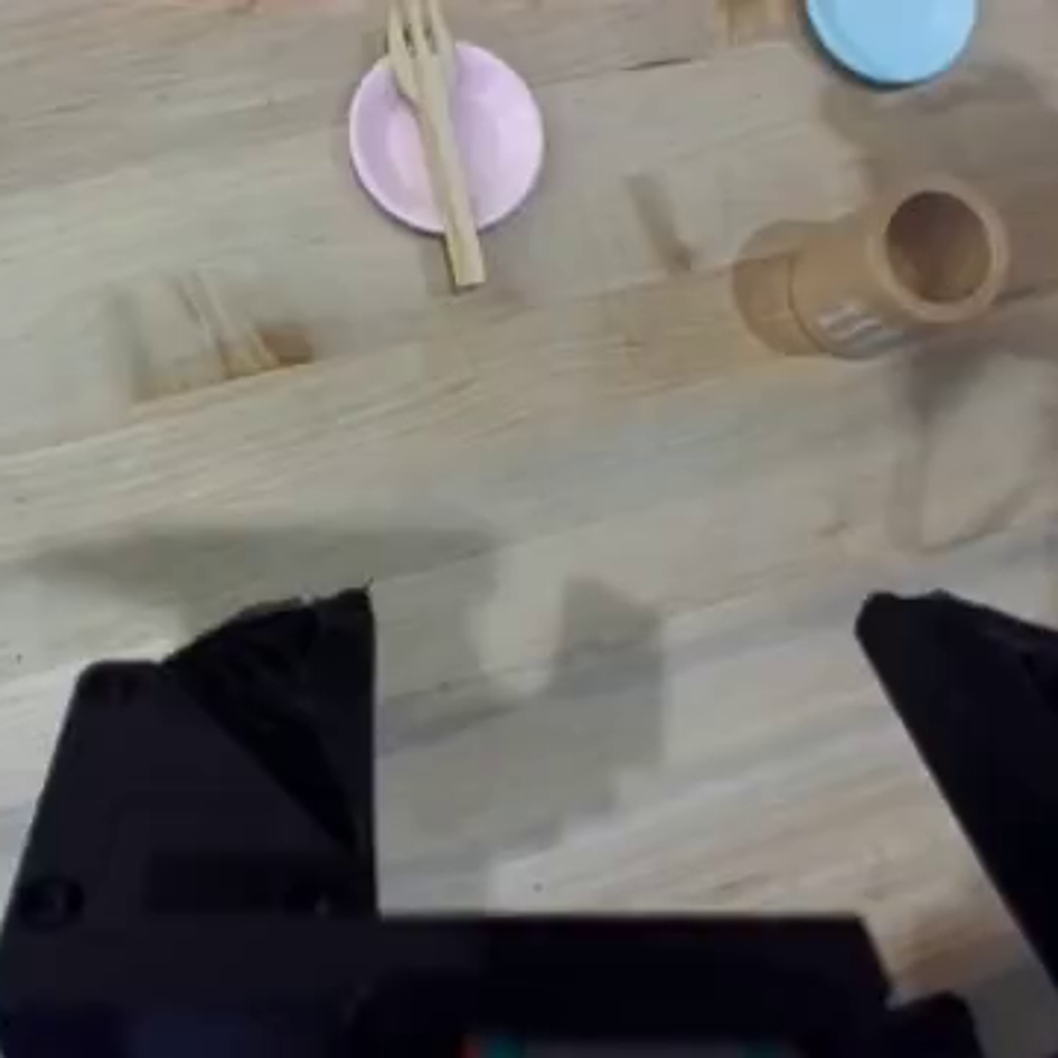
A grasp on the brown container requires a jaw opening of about 5 cm.
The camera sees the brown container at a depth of 40 cm.
